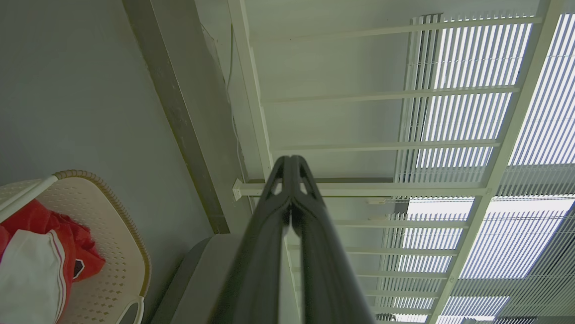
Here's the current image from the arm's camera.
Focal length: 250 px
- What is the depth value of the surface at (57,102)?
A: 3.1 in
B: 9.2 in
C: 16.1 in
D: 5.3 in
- C
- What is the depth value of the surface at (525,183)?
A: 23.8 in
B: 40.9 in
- B
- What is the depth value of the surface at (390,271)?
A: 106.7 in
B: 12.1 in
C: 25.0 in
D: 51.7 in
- D
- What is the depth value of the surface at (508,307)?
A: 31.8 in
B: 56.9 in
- B
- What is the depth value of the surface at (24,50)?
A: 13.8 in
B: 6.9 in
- A
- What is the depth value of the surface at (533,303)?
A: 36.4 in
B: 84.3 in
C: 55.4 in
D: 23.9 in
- C
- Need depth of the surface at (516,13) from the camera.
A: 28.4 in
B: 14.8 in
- A
